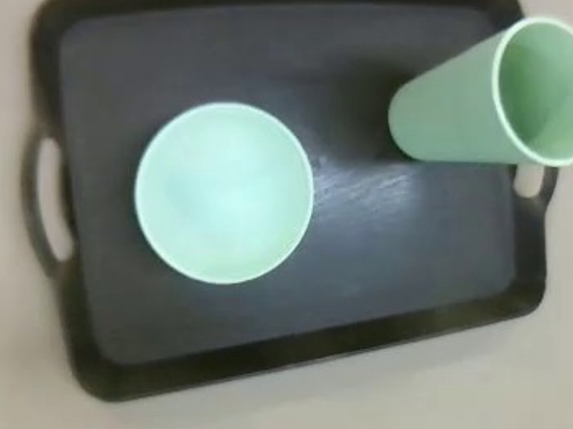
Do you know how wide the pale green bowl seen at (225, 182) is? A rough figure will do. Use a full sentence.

The true width of the pale green bowl seen at (225, 182) is 0.12 m.

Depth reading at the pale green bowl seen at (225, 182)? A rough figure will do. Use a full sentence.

The pale green bowl seen at (225, 182) is at a depth of 0.39 m.

